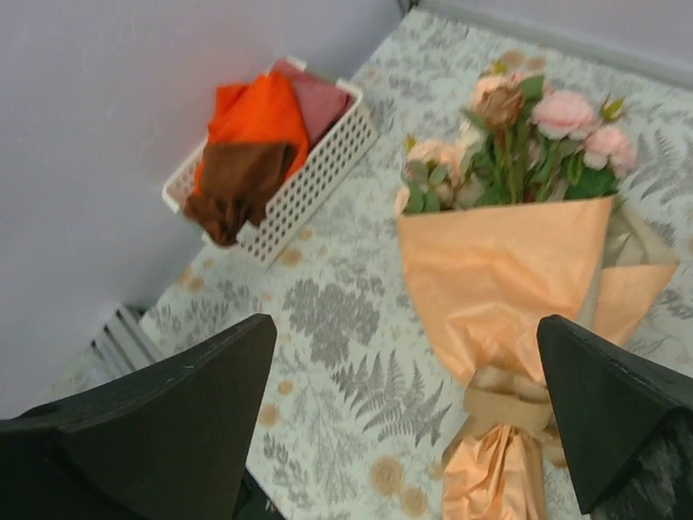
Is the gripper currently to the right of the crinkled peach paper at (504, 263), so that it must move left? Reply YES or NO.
NO
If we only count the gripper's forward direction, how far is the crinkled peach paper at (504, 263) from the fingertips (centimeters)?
about 23.1cm
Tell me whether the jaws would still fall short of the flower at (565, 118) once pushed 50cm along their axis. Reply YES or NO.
NO
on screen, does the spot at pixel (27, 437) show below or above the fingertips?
below
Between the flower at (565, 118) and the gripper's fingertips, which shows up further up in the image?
the flower at (565, 118)
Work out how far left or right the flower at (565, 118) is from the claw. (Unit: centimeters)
17.2cm to the right
